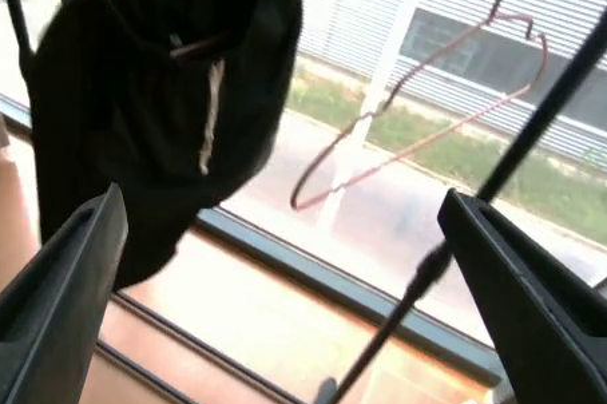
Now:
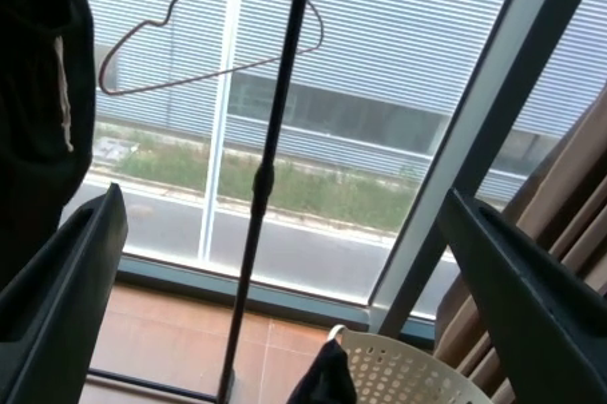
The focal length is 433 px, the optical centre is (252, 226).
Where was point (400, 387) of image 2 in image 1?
out of view
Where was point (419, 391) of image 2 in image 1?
out of view
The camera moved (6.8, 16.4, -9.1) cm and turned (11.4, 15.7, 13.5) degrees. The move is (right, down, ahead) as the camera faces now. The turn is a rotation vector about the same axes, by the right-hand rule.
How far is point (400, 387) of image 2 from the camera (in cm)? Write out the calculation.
Same point in image 1: out of view, so can't triangulate
Depth by eye ~ 85.9 cm
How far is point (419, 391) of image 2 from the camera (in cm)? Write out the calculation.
Same point in image 1: out of view, so can't triangulate
Depth by eye ~ 85.4 cm
